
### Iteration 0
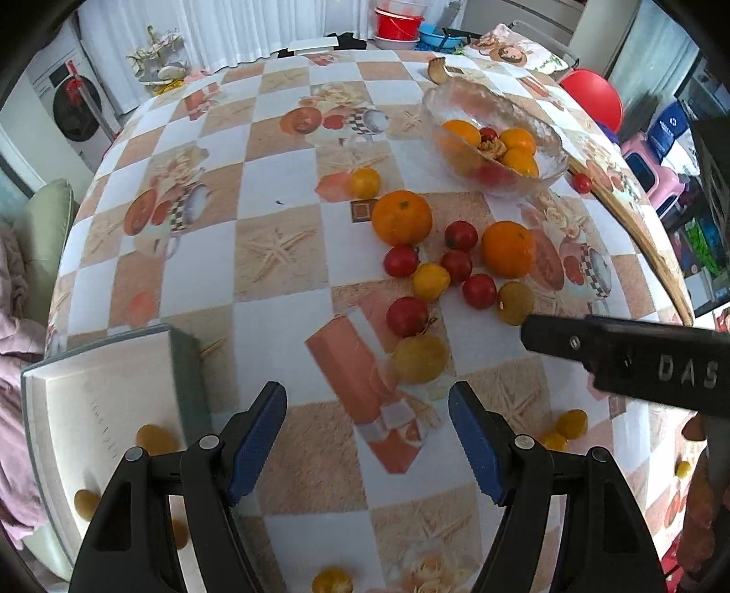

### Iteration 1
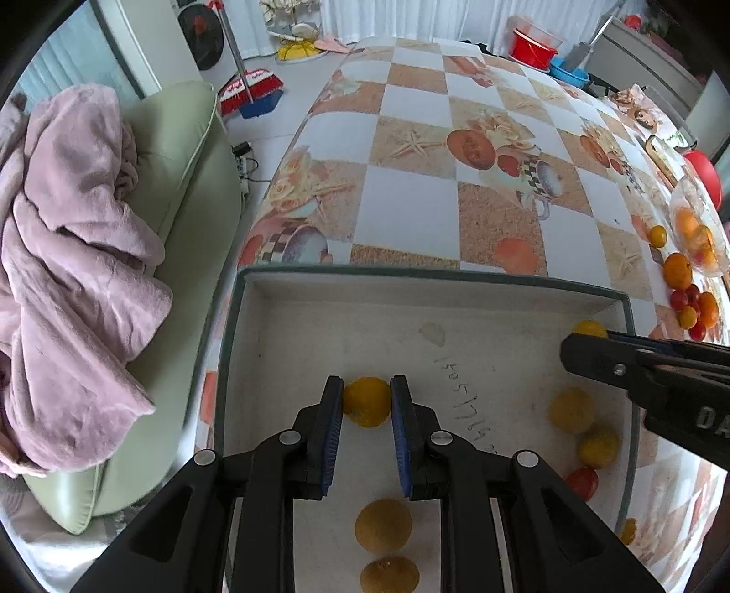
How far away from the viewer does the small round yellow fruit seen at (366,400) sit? Around 0.112 meters.
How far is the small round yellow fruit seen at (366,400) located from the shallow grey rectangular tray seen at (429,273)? The distance is about 0.059 meters.
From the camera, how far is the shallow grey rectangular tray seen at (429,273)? 0.114 meters from the camera.
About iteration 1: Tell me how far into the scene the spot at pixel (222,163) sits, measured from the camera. Roughly 0.529 meters.
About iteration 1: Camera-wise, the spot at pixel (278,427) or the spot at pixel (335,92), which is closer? The nearer one is the spot at pixel (278,427).
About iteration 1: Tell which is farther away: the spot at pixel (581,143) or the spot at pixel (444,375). The spot at pixel (581,143) is further.
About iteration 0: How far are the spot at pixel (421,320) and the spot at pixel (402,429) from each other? My estimate is 0.061 meters.
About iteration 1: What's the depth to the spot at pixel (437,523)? It's about 0.107 meters away.
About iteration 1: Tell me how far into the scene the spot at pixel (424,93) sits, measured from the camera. The depth is 0.212 meters.
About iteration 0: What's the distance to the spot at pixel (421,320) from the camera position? It's roughly 0.147 meters from the lens.
